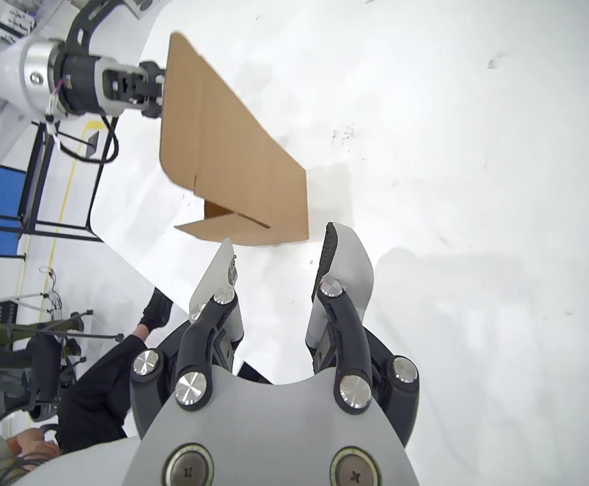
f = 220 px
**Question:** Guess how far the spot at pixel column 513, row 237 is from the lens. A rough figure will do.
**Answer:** 17 cm.

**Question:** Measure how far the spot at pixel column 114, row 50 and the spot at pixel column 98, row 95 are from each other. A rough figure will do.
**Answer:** 313 cm.

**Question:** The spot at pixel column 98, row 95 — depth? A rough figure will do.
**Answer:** 18 cm.

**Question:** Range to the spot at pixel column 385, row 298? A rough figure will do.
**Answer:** 21 cm.

